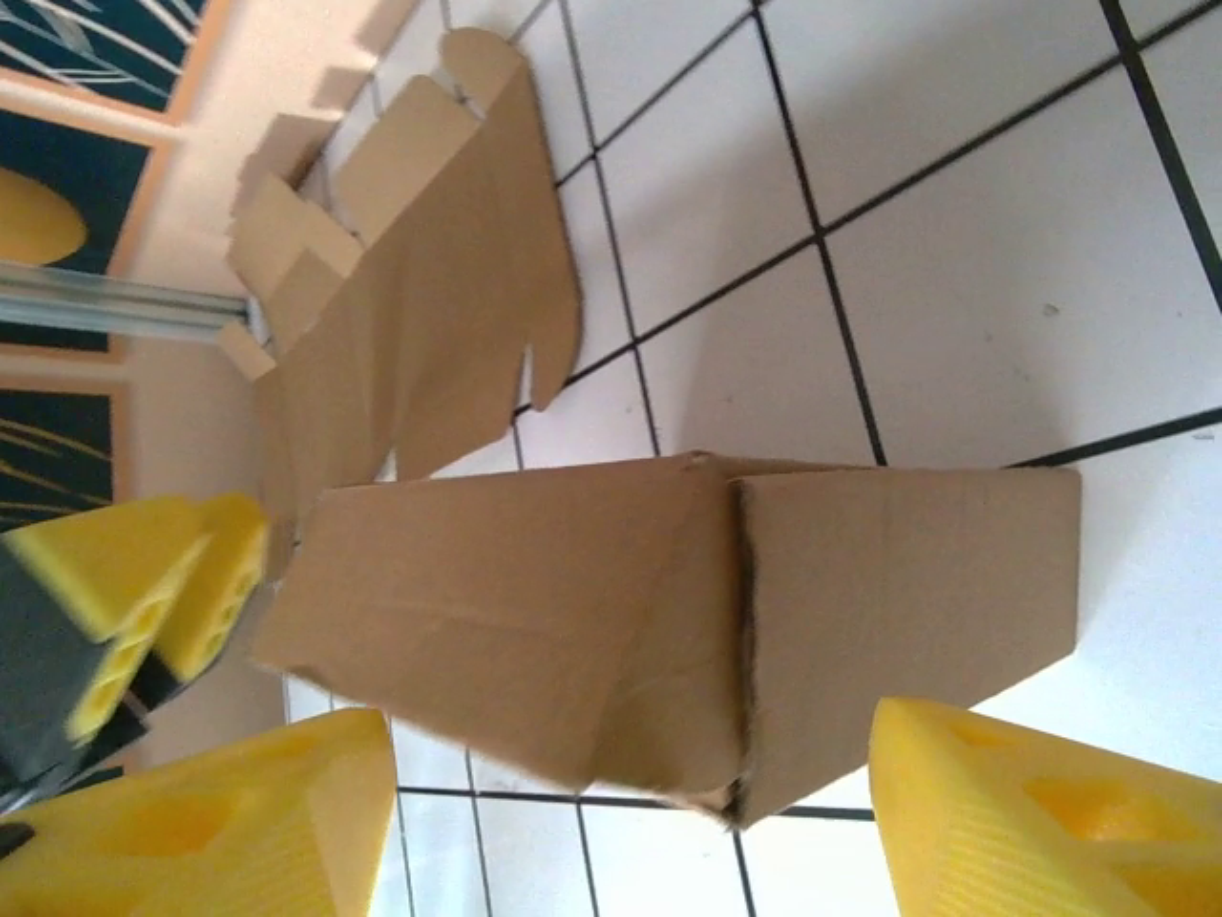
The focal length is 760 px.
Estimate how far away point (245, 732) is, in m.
0.719
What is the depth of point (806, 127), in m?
0.276
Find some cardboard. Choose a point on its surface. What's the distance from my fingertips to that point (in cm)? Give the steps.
Where the fingertips would meet: pixel (627, 745), depth ≈ 9.3 cm
Cardboard: pixel (684, 629), depth ≈ 10.4 cm
Ahead = object depth - fingertip depth = 10.4 - 9.3 = 1.1 cm
Right of the fingertips ≈ 0.8 cm
Down from the fingertips ≈ -1.2 cm
Distance = √(ahead² + right² + down²) = √(1.1² + 0.8² + (-1.2)²) = 1.8 cm
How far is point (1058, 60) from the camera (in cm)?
21.4
